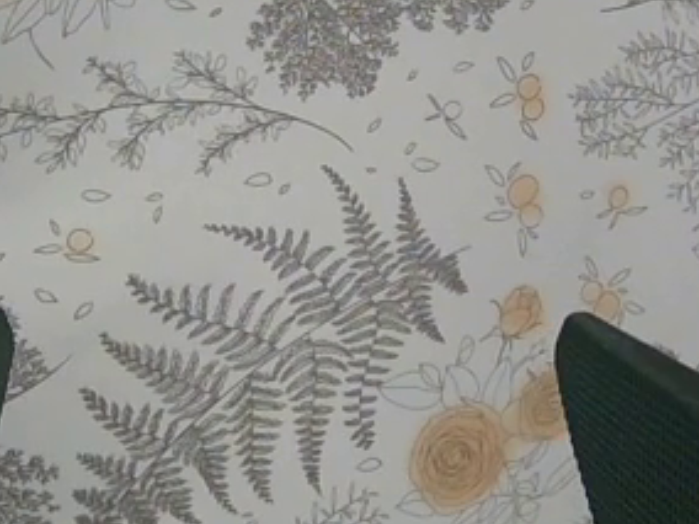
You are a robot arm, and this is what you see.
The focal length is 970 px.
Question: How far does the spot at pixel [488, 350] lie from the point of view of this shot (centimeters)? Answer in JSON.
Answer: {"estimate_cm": 35.4}

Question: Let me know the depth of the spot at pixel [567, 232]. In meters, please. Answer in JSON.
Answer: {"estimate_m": 0.359}

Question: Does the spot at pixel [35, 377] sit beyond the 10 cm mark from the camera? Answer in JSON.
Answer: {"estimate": true}

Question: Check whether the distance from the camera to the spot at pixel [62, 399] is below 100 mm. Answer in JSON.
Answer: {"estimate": false}

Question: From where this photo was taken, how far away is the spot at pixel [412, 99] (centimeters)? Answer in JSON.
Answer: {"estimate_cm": 32.2}

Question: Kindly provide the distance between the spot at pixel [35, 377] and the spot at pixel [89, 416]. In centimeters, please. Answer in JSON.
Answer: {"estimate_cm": 2.1}

